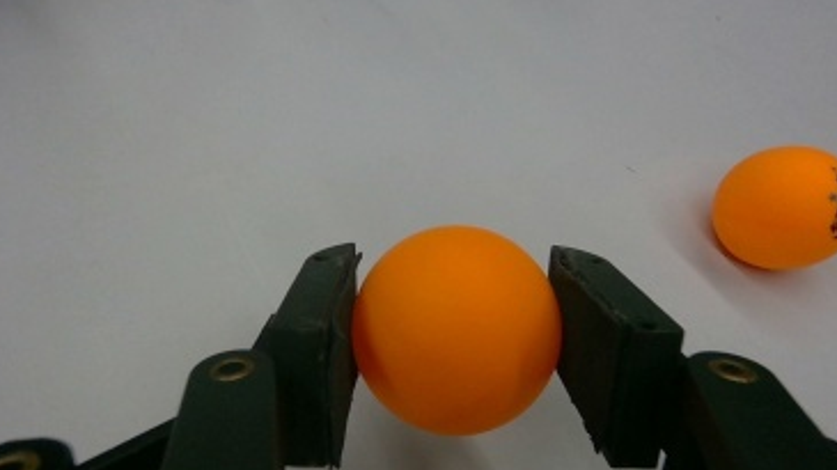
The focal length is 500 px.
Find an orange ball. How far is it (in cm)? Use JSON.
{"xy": [457, 315], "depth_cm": 7.9}
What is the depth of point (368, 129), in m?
0.190
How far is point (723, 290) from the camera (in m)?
0.166
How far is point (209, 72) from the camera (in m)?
0.199
